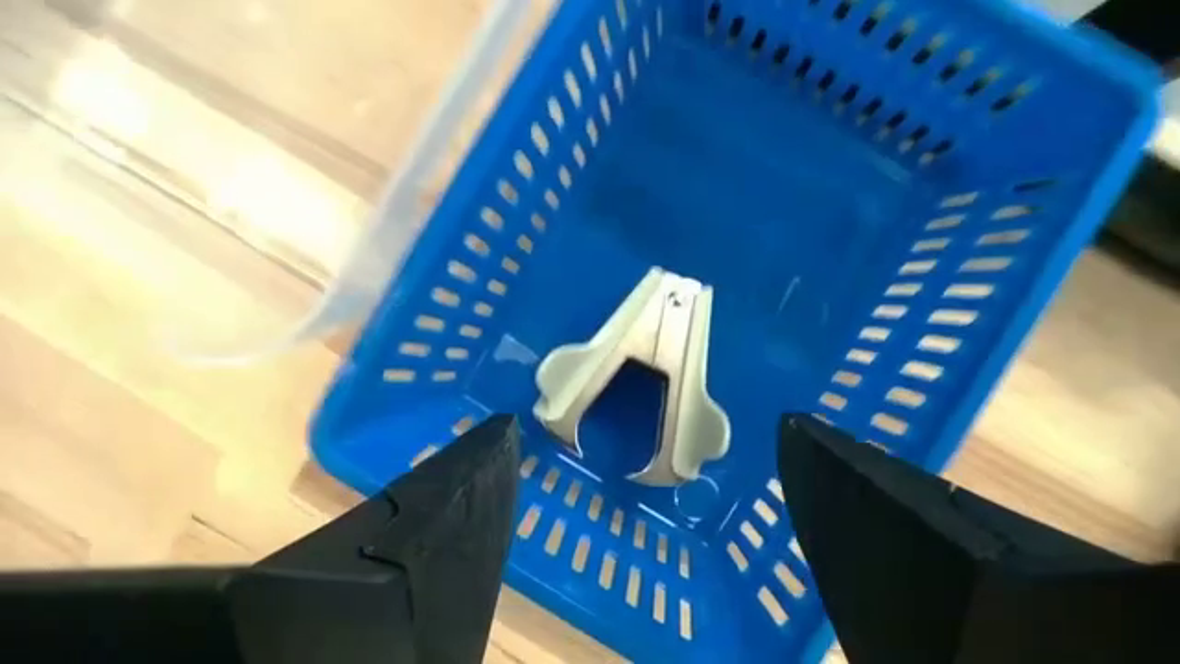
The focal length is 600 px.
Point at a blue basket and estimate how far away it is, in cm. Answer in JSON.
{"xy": [959, 277], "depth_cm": 14.0}
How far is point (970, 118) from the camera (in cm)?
14.1
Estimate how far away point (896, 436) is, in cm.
12.8
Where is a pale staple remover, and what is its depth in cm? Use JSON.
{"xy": [681, 351], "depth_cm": 15.2}
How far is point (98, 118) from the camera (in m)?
0.182
